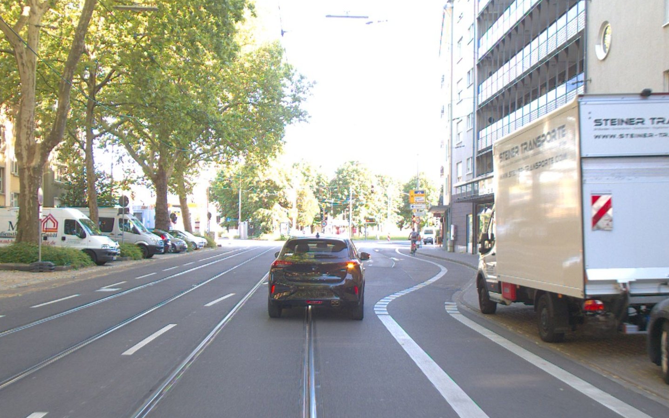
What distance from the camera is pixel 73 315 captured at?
13267 mm

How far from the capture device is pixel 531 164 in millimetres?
11298

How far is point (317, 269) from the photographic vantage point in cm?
1250

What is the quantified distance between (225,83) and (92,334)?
133 ft

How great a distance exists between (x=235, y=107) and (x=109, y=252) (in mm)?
21887

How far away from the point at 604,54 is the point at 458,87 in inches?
1044

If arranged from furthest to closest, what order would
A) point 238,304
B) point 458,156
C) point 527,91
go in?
point 458,156, point 527,91, point 238,304

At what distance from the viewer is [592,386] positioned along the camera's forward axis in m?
7.76

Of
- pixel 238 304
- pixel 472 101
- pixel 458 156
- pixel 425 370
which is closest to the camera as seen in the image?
pixel 425 370

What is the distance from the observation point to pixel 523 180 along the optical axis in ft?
39.1

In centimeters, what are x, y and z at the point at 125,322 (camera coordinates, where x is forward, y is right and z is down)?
(1250, -350, 181)

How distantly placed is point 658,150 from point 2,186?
175 feet

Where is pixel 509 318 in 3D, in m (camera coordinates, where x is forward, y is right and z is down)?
(13.81, 3.22, 1.92)

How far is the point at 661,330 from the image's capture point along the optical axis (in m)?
8.39

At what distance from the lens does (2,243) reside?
31747 mm

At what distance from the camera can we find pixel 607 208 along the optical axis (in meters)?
9.24

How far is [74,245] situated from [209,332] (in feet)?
73.6

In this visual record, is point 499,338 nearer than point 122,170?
Yes

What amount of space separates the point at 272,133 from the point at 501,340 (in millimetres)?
51126

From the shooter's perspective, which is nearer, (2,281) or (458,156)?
(2,281)

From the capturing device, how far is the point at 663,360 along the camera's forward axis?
8274mm

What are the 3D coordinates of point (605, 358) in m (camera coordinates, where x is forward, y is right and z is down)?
(9.36, 3.37, 1.77)

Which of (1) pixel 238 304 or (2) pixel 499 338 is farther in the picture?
(1) pixel 238 304
